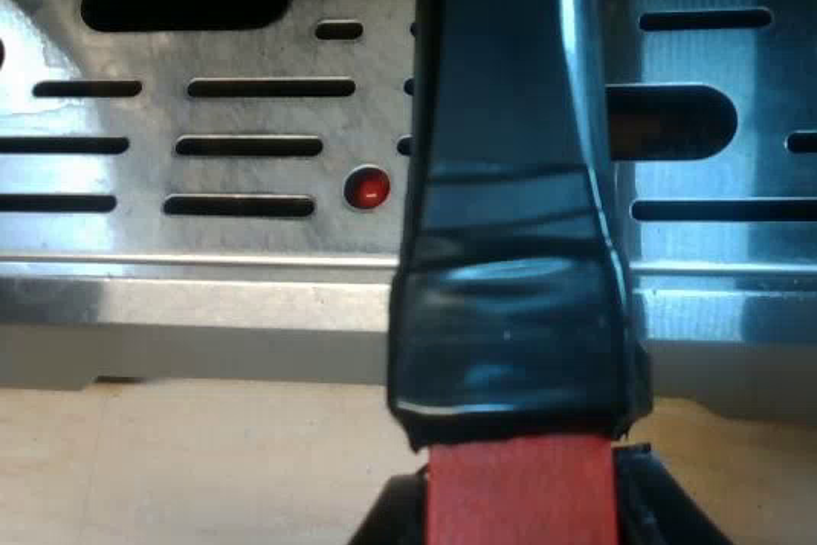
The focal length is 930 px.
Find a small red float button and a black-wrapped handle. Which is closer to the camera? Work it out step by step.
Small red float button: at (367, 188), depth ≈ 21.8 cm
Black-wrapped handle: at (512, 212), depth ≈ 11.1 cm
Comparison: 11.1 < 21.8
Closer to the camera: black-wrapped handle
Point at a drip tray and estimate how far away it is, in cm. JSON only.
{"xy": [229, 121], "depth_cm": 22.7}
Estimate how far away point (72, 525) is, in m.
0.262
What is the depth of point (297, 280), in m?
0.213
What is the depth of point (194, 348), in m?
0.227
